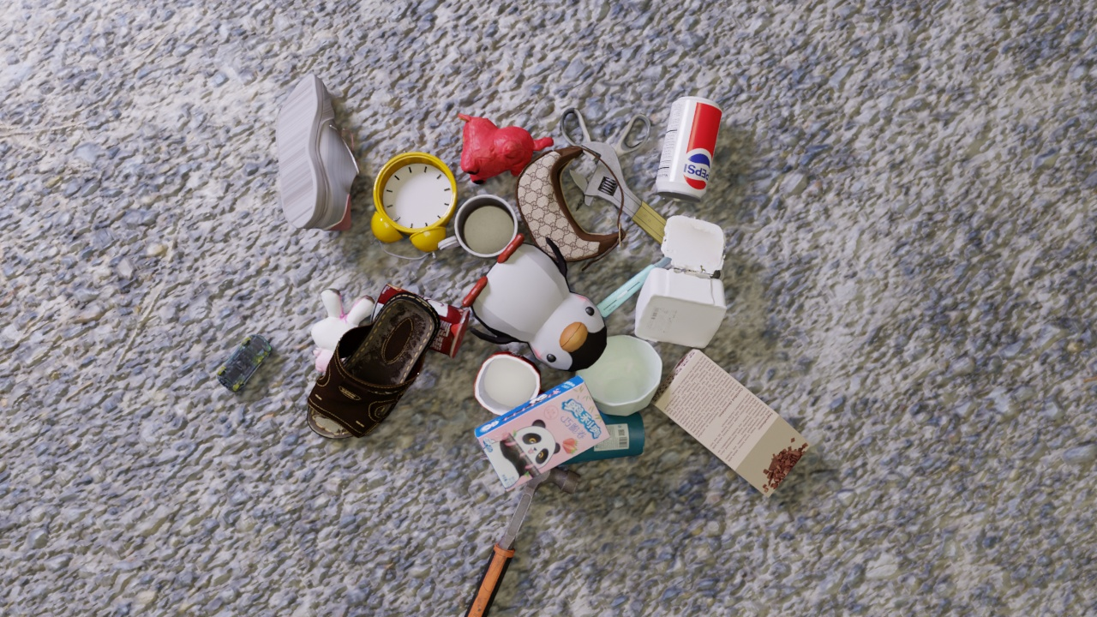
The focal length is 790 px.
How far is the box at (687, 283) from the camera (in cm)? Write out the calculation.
Endpoints: (680, 215), (680, 345)
Actual size ≈ 17.6 cm
Apparent size = 345 - 215 = 130 px
Depth = focal length · actual size / apparent size = 790 · 17.6 / 130 = 107.0 cm
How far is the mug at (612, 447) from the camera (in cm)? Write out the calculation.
Endpoints: (566, 461), (643, 451)
Actual size ≈ 10.6 cm
Apparent size = √((643 - 566)² + (461 - 451)²) = 78 px
Depth = focal length · actual size / apparent size = 790 · 10.6 / 78 = 107.4 cm
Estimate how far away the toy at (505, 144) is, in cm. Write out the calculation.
Endpoints: (458, 116), (553, 142)
Actual size ≈ 13.6 cm
Apparent size = √((553 - 458)² + (142 - 116)²) = 98 px
Depth = focal length · actual size / apparent size = 790 · 13.6 / 98 = 109.6 cm
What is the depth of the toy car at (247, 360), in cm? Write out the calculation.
Endpoints: (264, 337), (224, 386)
Actual size ≈ 8.8 cm
Apparent size = √((264 - 224)² + (386 - 337)²) = 63 px
Depth = focal length · actual size / apparent size = 790 · 8.8 / 63 = 110.3 cm
